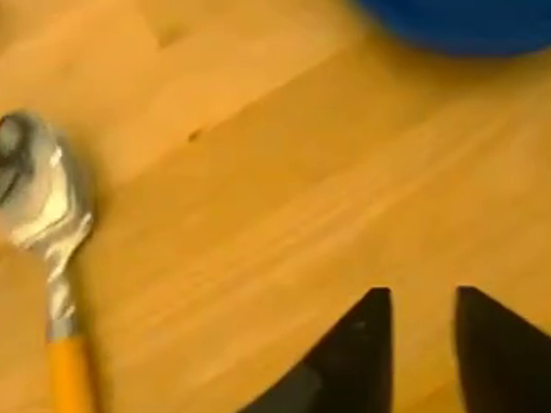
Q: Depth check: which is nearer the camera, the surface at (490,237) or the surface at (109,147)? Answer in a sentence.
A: I'd say the surface at (490,237).
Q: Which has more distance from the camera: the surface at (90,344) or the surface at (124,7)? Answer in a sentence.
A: I think the surface at (124,7).
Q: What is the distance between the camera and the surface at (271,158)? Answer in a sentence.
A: I'd estimate 23.9 cm.
